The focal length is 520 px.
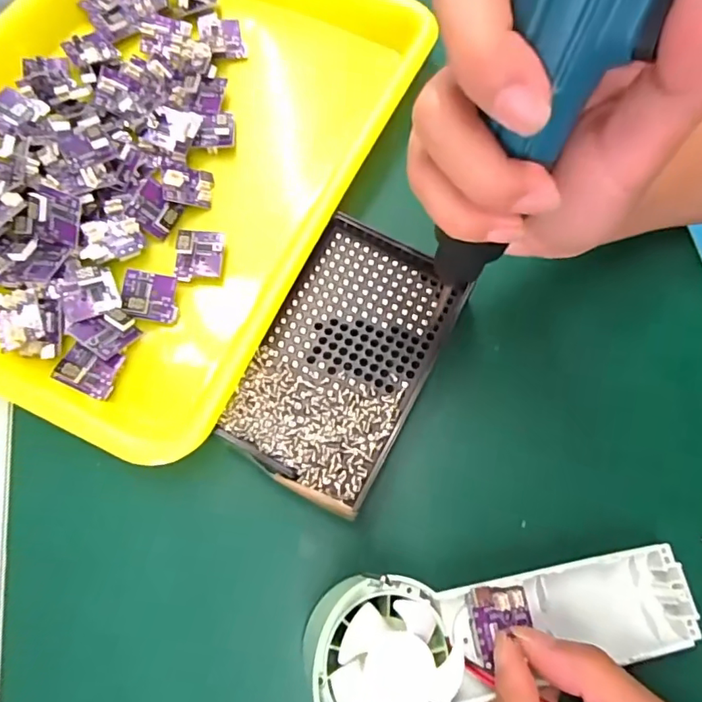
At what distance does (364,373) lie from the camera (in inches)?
10.49

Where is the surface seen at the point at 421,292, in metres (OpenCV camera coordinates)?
(0.039, -0.032, 0.283)

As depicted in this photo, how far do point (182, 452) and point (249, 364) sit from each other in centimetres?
5.3

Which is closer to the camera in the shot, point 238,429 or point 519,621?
point 519,621

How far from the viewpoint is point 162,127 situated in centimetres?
30.6

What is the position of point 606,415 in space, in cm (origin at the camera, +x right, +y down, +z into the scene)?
(13.3, 3.4, 26.9)

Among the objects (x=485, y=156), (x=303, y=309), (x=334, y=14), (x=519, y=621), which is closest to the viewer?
(x=485, y=156)

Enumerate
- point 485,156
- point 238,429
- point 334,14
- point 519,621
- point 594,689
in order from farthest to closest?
1. point 334,14
2. point 238,429
3. point 519,621
4. point 594,689
5. point 485,156

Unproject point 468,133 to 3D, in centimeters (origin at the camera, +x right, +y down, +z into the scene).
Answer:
(3.5, -6.5, 15.4)

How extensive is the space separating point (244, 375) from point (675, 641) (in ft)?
0.76

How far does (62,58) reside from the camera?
335 mm

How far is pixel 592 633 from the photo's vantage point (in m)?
0.23

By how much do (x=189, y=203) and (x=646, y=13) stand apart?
0.24 m

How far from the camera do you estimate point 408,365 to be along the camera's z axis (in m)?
0.27

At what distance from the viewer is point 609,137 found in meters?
0.15

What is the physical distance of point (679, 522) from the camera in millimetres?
257

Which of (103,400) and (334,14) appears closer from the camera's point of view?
(103,400)

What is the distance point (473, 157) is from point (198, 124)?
220mm

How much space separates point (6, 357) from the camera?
0.863ft

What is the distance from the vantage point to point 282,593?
17.31 inches

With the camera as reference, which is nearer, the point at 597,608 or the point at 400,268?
the point at 597,608

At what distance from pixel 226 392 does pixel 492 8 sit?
0.621ft

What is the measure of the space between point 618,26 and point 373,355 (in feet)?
0.57
